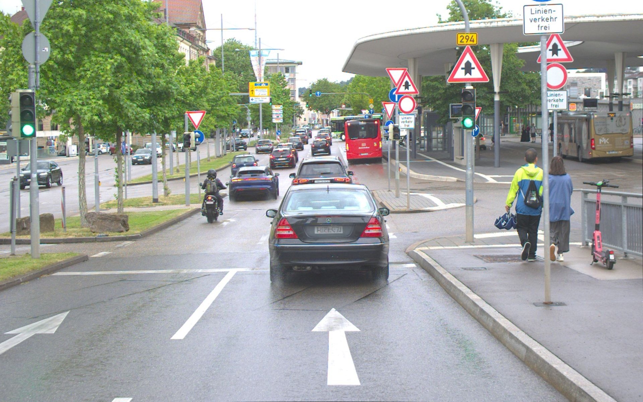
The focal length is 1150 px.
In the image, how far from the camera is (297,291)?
50.3 ft

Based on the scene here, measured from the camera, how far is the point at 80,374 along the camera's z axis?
358 inches

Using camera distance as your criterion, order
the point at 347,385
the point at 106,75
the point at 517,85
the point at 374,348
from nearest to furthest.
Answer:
the point at 347,385
the point at 374,348
the point at 106,75
the point at 517,85

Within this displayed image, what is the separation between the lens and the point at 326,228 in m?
15.1

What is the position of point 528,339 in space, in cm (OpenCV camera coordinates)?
(181, 123, 995)

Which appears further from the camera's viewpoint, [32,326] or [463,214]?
[463,214]

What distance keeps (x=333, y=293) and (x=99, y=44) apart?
56.0 feet

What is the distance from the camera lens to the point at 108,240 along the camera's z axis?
27206 mm

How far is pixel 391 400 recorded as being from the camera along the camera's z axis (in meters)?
8.01

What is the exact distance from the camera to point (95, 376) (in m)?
8.89

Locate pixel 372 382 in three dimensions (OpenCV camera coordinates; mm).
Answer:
(403, 1391, 8689)

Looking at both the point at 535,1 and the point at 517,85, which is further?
the point at 517,85

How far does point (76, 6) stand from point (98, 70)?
169cm

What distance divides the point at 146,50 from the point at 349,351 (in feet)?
67.5

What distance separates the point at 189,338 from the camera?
11.0 meters

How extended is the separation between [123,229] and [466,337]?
1804 cm

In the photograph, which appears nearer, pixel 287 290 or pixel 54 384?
pixel 54 384

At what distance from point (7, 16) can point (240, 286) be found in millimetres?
6922

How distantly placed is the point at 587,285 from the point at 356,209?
10.9 feet

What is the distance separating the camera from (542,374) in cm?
890

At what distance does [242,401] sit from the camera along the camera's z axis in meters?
7.93

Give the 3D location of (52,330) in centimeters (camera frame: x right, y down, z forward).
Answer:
(-273, 136, 1171)

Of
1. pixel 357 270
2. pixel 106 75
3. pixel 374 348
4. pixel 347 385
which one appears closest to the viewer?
pixel 347 385
